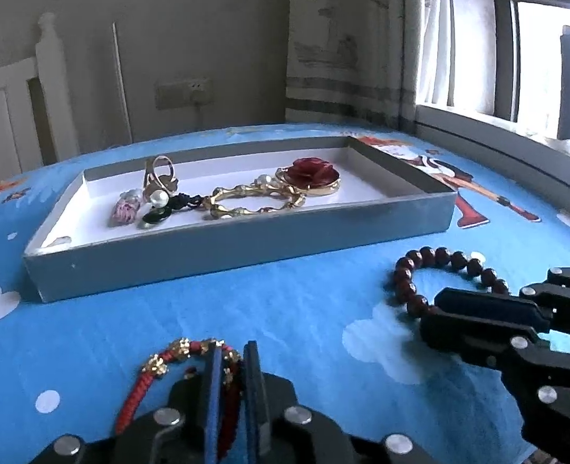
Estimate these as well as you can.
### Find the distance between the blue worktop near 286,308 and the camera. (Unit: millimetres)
159 mm

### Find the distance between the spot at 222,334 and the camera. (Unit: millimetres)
141 mm

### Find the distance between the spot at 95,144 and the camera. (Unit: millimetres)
855 mm

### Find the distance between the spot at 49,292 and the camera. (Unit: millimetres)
149 mm

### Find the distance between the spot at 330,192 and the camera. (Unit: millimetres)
282 mm

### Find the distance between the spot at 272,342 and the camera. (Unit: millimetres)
138 mm

